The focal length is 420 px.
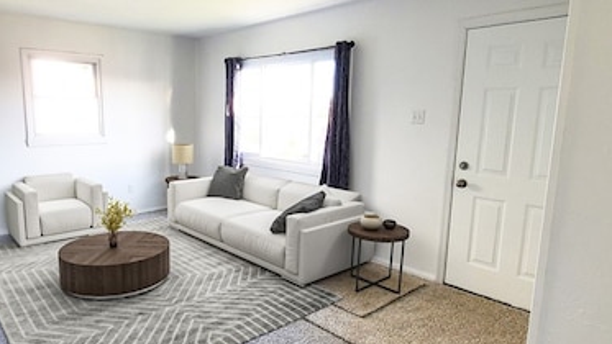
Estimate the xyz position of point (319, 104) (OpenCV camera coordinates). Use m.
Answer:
(0.11, -0.72, 4.49)

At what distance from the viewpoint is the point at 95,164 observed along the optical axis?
506cm

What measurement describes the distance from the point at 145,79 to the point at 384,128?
3.32 meters

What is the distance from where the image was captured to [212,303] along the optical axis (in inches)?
119

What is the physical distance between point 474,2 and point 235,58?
2866mm

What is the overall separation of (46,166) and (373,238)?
3869 millimetres

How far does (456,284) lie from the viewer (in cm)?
361

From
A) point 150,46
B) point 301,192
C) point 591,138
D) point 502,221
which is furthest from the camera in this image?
point 150,46

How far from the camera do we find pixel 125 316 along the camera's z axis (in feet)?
9.00

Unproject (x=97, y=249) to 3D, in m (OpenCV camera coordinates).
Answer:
(-1.69, 0.63, 3.20)

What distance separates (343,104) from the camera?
13.3ft

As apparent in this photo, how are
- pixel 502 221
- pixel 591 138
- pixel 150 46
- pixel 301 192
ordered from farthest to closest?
pixel 150 46 > pixel 301 192 > pixel 502 221 > pixel 591 138

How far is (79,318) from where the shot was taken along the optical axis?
8.75ft

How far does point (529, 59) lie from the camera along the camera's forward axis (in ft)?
10.2

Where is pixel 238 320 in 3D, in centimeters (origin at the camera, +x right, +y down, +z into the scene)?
(-48, 101, 281)

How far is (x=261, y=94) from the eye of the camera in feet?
16.6

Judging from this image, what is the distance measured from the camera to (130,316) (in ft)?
9.01

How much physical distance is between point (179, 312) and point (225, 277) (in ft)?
2.22

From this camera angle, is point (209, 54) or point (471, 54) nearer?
point (471, 54)

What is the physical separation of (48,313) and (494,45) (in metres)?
3.72

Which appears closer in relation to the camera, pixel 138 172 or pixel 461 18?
pixel 461 18

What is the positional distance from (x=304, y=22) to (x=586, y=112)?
3.20 metres

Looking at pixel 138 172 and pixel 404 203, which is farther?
pixel 138 172
